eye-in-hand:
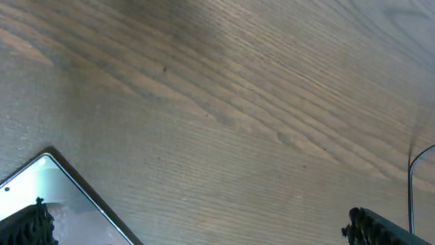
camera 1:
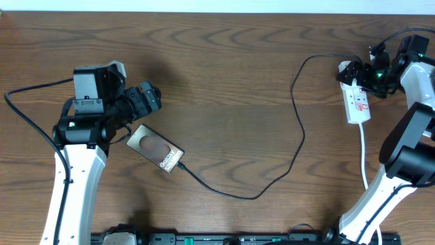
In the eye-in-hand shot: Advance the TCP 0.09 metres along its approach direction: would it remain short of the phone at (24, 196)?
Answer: Yep.
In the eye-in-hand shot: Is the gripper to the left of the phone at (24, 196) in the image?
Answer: Nope.
